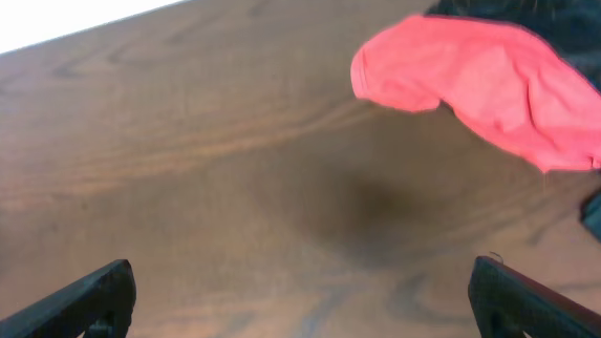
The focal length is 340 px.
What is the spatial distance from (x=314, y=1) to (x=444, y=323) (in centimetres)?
45.9

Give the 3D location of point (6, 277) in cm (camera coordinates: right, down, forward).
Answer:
(-32.6, 12.0, 37.5)

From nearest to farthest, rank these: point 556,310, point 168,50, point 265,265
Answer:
point 556,310 < point 265,265 < point 168,50

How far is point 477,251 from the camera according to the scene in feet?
1.009

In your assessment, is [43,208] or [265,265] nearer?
[265,265]

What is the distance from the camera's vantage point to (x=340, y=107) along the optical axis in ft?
1.343

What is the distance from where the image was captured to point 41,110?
500 millimetres

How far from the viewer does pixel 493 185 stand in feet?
1.096

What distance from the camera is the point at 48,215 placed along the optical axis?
1.331 ft

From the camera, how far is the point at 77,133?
46.4 cm

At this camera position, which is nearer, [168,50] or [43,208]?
[43,208]

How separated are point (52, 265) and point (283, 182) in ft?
0.887

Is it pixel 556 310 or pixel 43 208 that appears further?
pixel 43 208

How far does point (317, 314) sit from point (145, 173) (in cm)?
26.1

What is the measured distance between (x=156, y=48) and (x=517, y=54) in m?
0.486

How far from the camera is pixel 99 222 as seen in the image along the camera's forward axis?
389 mm

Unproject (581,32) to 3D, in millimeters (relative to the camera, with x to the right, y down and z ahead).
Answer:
(285, -139, 340)

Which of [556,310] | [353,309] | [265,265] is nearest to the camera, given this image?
[556,310]

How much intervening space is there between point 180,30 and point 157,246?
35.0 centimetres

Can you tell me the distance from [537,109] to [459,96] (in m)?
0.071

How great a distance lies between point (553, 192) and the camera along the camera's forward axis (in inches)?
12.61

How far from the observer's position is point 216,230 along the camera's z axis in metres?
0.360

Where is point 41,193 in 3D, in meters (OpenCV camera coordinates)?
(-0.327, 0.031, 0.424)
